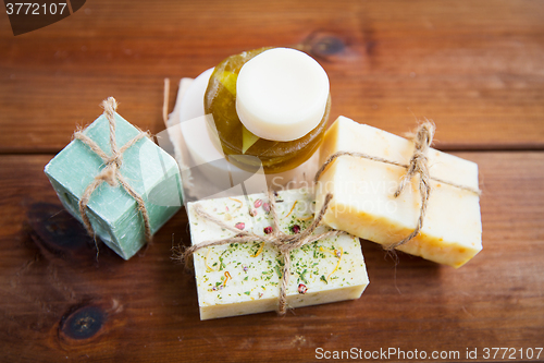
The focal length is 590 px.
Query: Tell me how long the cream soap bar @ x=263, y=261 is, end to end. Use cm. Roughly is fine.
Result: 8 cm or so.
